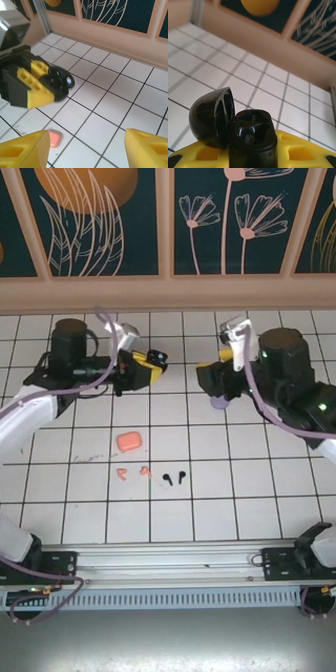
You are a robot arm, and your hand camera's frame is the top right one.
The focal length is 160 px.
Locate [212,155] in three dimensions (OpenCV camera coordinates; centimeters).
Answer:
(-1.7, 3.0, 6.8)

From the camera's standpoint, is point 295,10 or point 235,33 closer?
point 295,10

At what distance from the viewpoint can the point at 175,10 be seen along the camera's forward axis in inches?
24.86

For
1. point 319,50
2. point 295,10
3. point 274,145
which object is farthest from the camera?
point 319,50

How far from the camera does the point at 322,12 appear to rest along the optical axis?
0.597 meters

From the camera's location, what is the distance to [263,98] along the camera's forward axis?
0.518m

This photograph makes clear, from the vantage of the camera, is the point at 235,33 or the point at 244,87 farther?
the point at 235,33

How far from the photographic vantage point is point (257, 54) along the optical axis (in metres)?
0.771

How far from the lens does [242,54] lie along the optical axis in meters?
0.668

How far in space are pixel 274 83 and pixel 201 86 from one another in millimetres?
269

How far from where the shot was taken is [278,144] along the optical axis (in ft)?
0.238

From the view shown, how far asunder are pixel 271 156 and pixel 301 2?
664 mm

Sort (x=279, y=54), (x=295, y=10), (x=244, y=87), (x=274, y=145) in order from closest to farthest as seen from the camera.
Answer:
(x=274, y=145), (x=244, y=87), (x=295, y=10), (x=279, y=54)

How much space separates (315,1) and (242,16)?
30.1 centimetres

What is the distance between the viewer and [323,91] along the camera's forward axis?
680 mm

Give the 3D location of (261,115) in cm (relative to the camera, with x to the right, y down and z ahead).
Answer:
(0.5, 1.8, 9.3)

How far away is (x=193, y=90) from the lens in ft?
1.442

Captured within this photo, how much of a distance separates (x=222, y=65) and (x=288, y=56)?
32.3 centimetres

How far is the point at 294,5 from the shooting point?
0.612 metres

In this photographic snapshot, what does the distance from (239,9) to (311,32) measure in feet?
1.068

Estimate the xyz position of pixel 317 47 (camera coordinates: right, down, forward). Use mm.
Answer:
(282, -157, 673)

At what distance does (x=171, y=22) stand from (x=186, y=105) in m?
0.422

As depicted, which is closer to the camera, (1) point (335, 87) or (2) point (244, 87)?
(2) point (244, 87)
